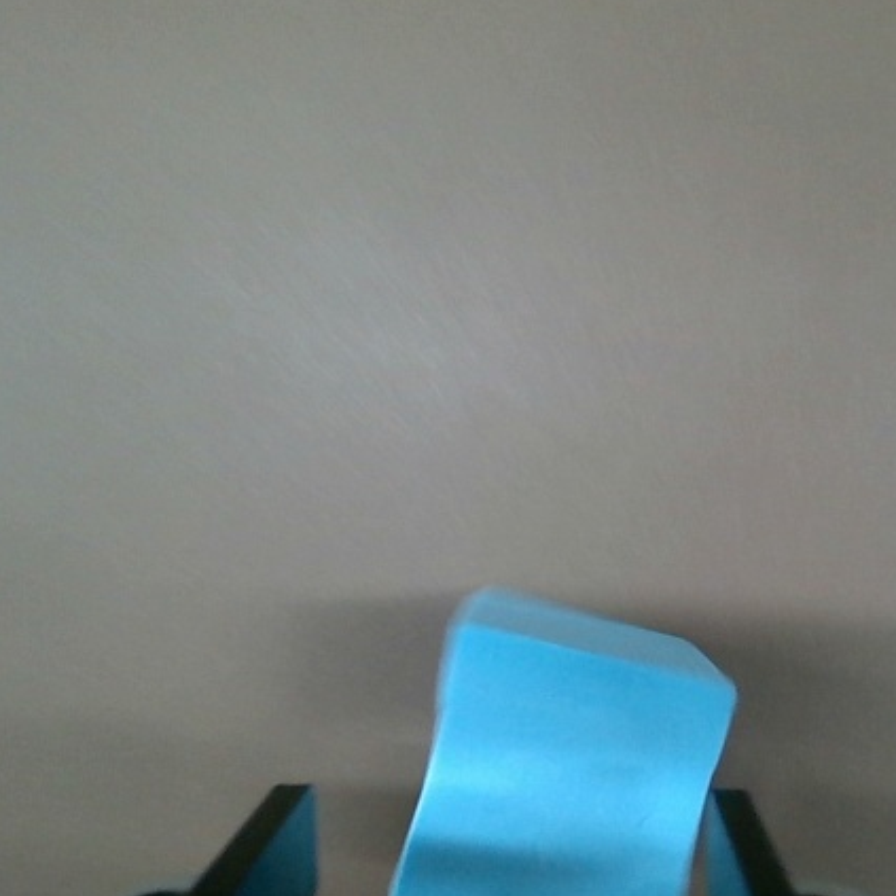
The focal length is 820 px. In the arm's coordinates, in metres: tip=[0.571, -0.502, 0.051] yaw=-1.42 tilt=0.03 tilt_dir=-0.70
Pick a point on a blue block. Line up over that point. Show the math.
Blue block: at (560, 784)
Going straight down, the gripper lands at: (512, 817)
Error right in the image ~ 0.010 m
Error up in the image ~ 0.010 m
Image right, in the arm's axes = (cos(yaw), sin(yaw)) = (cos(-1.42), sin(-1.42)) = (0.150, -0.989)
Image up, in the arm's axes = (-sin(yaw), cos(yaw)) = (0.989, 0.150)
Move = error right * image right + error up * image up = 0.010 * (0.150, -0.989) + 0.010 * (0.989, 0.150) = (0.011, -0.008) m
Goal = tip + move = (0.571, -0.502) + (0.011, -0.008) = (0.582, -0.510) m
Length of the move = sqrt(0.011**2 + (-0.008)**2) = 0.014 m
Already lined up (within 0.02 m)? 0.014 < 0.02, so yes
